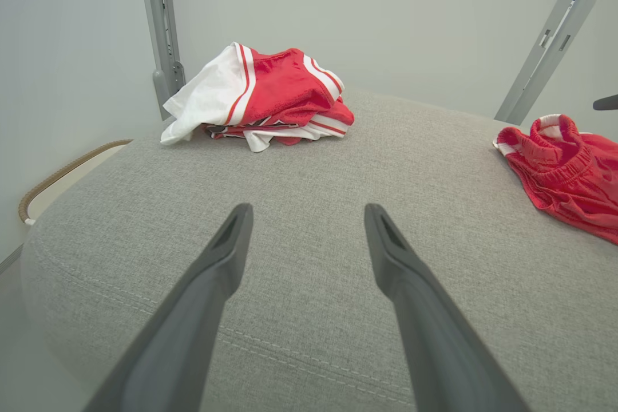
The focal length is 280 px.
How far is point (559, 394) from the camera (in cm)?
16.8
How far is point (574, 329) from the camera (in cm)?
19.1
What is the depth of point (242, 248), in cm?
9.0
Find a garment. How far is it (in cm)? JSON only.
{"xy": [255, 89], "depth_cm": 29.6}
